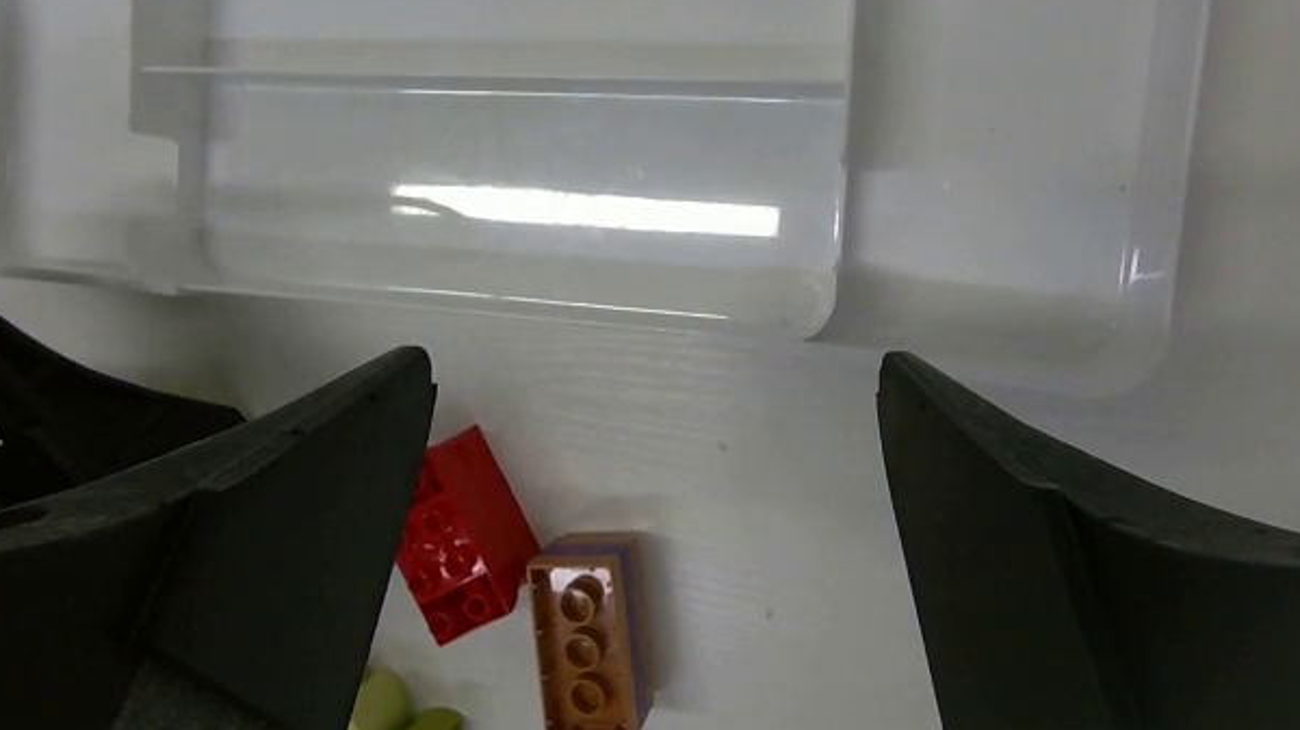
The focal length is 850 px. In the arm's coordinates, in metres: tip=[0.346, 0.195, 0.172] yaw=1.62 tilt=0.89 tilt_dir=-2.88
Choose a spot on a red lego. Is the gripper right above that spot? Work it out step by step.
Red lego: at (471, 542)
Spot straight below the gripper: (782, 312)
Gap right in the image ≈ -0.101 m
Gap up in the image ≈ -0.078 m
Image right, in the arm's axes = (cos(yaw), sin(yaw)) = (cos(1.62), sin(1.62)) = (-0.049, 0.999)
Image up, in the arm's axes = (-sin(yaw), cos(yaw)) = (-0.999, -0.049)
Move = gap right × image right + gap up × image up = -0.101 × (-0.049, 0.999) + (-0.078) × (-0.999, -0.049) = (0.083, -0.097) m
New position = tip + move = (0.346, 0.195) + (0.083, -0.097) = (0.429, 0.098) m
Distance to move = √(0.083² + (-0.097)²) = 0.128 m
Lined up (within 0.02 m)? 0.128 ≥ 0.02, so no
